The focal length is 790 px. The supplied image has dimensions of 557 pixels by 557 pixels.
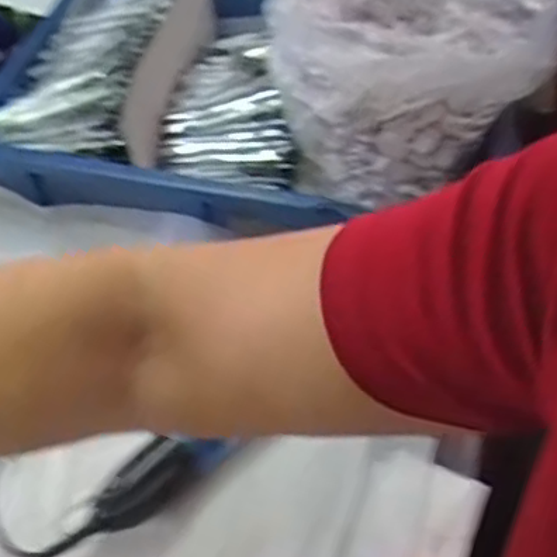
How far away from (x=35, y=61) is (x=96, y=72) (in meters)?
0.088

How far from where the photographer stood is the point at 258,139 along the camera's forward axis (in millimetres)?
674

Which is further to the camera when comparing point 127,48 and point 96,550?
point 127,48

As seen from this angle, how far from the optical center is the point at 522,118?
756mm

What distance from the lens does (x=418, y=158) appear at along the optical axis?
589mm

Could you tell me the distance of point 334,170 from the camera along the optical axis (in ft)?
1.970

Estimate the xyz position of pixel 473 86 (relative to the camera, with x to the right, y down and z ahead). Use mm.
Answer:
(134, -133, 554)

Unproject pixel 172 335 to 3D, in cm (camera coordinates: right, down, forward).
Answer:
(-4.4, 2.4, 32.4)

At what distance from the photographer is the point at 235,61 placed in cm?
72.5

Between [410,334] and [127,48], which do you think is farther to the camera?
[127,48]

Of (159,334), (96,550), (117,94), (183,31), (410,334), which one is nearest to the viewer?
(410,334)

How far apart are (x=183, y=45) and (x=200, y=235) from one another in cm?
21.4

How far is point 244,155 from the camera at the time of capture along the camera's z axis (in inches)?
26.49

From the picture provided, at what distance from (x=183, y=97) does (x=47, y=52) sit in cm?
14.3

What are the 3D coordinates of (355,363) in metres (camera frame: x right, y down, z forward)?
(0.027, 0.031, 0.284)

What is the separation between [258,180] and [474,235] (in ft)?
1.368

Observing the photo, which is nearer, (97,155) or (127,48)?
(97,155)

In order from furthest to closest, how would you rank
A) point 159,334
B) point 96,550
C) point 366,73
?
point 366,73 > point 96,550 > point 159,334

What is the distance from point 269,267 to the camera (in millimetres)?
321

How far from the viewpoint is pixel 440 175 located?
607 mm

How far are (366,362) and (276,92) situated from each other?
43.0 cm

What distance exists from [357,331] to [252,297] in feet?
0.183

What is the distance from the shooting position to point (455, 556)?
0.473 meters
